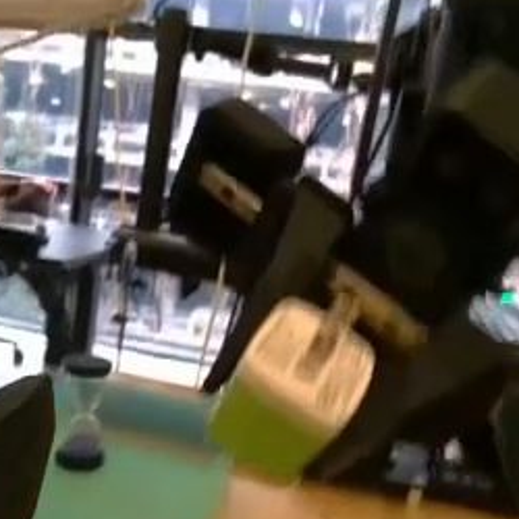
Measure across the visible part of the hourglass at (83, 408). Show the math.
Physical size ≈ 10.7 cm
Endpoints: (79, 470), (87, 357)
Size in the image = √((87 - 79)² + (470 - 357)²) = 113 px
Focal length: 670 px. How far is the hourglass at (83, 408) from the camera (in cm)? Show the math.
Distance from the camera = focal length · physical size / size in the image = 670 · 10.7 / 113 = 63.4 cm
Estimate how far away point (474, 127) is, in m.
0.216
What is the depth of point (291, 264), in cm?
22.2
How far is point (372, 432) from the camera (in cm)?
19.8
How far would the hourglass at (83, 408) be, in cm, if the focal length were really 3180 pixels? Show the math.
Distance from the camera = focal length · physical size / size in the image = 3180 · 10.7 / 113 = 301.1 cm
